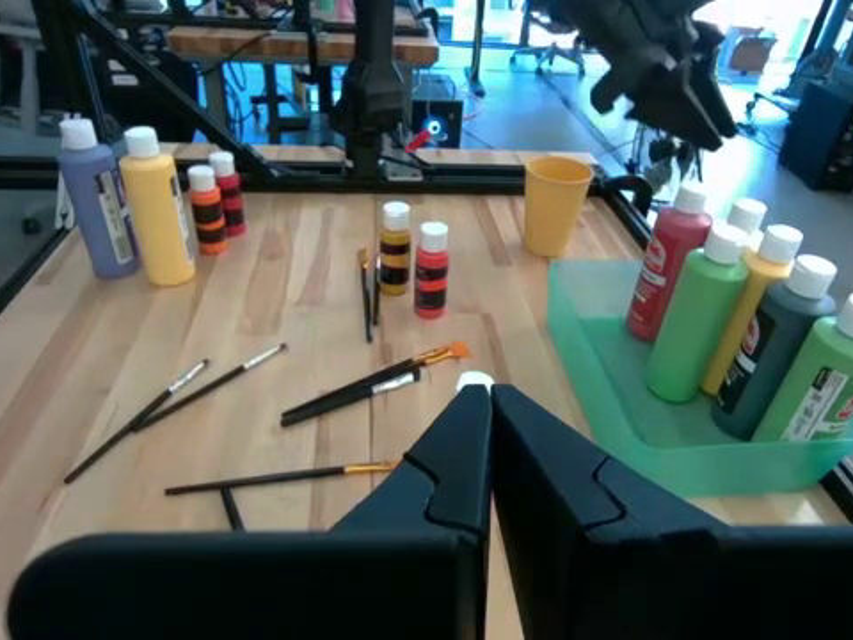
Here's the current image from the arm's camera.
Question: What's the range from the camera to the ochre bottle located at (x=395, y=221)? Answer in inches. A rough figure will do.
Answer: Approximately 23 in.

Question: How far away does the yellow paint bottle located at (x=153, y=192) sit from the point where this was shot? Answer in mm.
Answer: Approximately 558 mm.

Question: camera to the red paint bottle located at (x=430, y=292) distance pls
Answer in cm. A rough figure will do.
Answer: Approximately 58 cm.

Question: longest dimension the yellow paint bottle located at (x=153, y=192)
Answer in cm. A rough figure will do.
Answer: Approximately 16 cm.

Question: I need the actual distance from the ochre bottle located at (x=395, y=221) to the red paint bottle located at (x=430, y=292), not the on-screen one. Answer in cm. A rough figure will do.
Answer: Approximately 8 cm.

